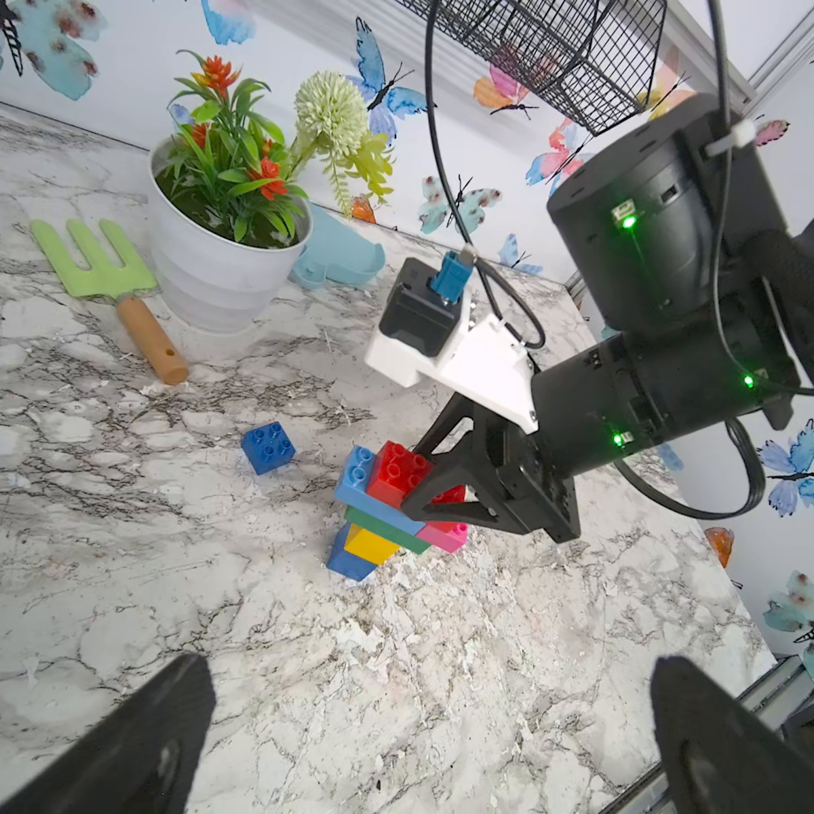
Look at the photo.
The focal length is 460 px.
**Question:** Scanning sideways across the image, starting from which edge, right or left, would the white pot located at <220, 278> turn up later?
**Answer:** right

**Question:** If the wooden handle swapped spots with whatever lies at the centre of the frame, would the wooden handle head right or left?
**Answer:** right

